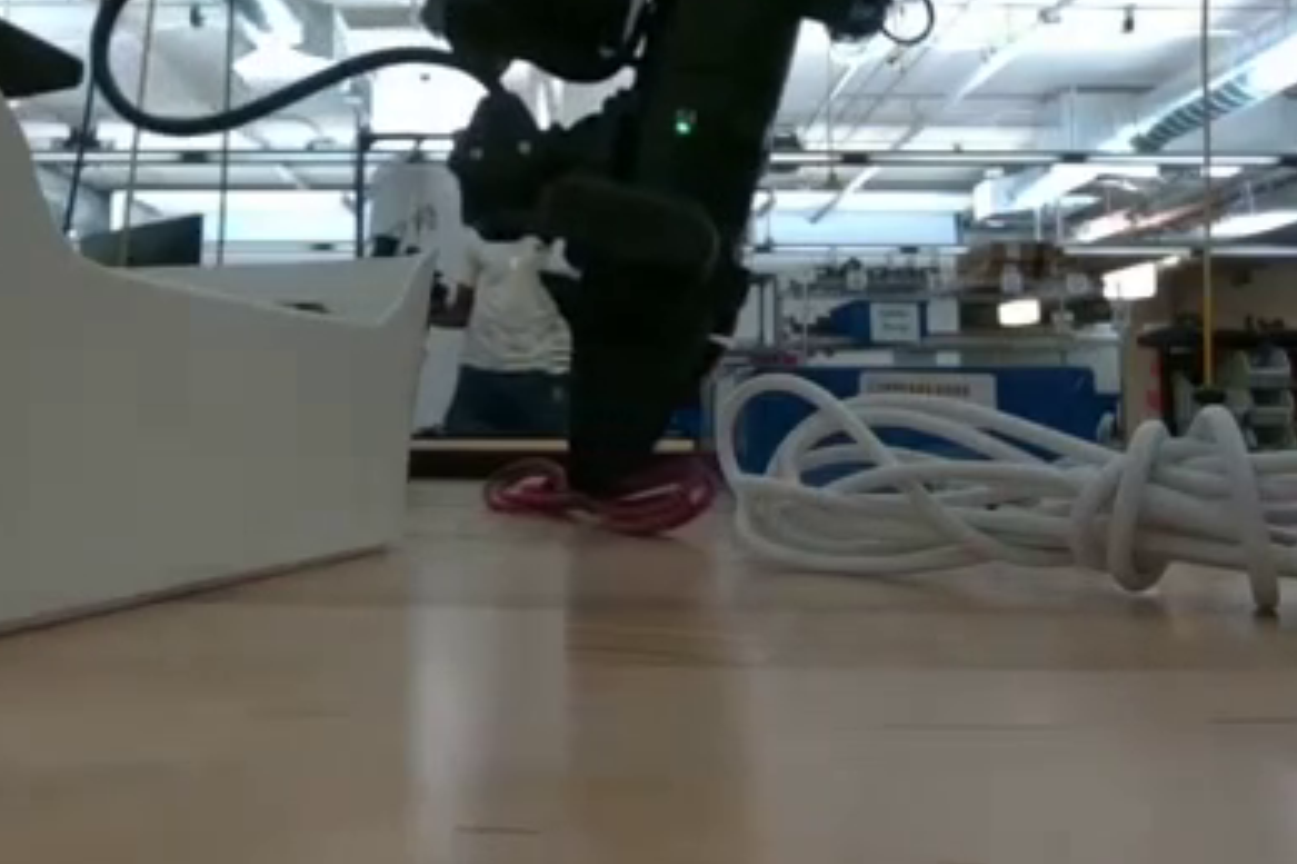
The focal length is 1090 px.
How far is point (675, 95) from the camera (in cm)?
39.5
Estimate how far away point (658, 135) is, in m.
0.395
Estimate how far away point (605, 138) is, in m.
0.401
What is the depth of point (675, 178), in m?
0.391
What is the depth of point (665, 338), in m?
0.366
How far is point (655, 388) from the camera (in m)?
0.370
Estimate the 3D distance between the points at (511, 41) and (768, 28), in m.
0.099
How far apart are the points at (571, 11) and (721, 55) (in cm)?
5.9
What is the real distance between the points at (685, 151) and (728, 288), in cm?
9.2
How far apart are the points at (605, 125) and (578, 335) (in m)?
0.083
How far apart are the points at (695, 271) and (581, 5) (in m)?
0.135
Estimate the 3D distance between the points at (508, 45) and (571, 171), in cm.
11.4
